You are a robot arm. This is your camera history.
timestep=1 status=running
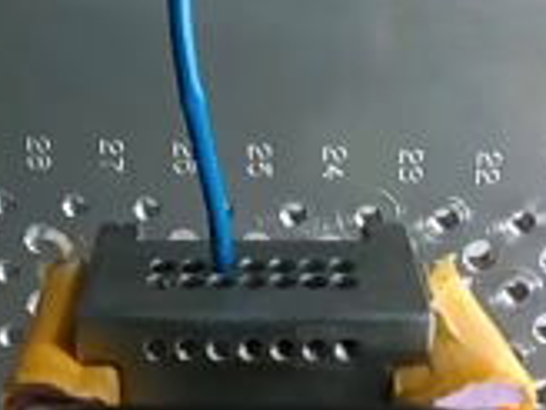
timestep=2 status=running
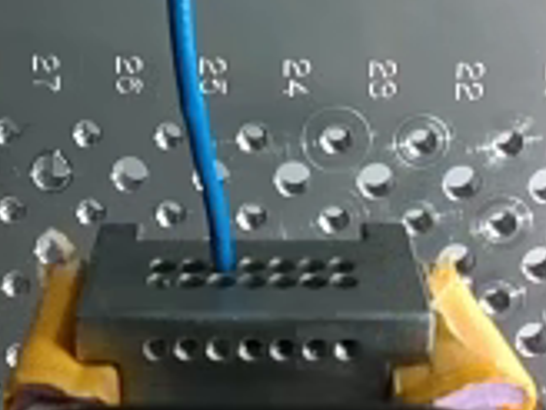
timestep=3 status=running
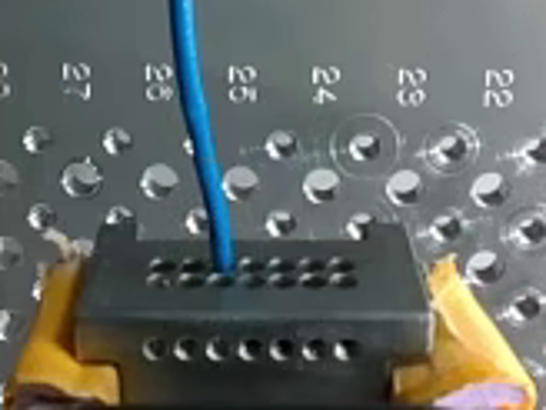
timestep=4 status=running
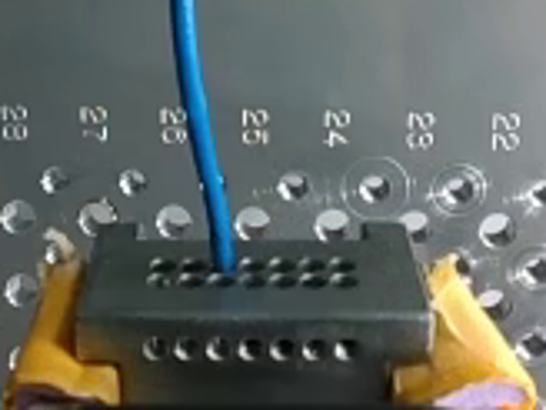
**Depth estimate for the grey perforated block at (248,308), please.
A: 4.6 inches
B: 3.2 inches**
A

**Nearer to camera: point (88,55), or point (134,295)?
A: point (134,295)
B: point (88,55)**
A

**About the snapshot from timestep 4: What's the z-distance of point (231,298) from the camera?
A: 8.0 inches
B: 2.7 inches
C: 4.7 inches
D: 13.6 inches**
C

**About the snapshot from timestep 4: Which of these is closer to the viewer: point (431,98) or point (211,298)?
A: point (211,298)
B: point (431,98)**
A

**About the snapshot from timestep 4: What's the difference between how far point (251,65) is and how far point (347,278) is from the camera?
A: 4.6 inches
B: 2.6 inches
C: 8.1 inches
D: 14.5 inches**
A

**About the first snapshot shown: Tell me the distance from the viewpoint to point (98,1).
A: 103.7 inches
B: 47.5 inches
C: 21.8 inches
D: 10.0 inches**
D

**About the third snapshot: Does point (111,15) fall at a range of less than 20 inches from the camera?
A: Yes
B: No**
A

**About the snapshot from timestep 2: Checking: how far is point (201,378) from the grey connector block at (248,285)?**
0.5 inches.

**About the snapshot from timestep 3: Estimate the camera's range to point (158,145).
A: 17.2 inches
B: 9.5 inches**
B

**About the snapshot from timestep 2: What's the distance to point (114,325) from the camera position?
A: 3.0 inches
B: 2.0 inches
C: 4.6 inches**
C

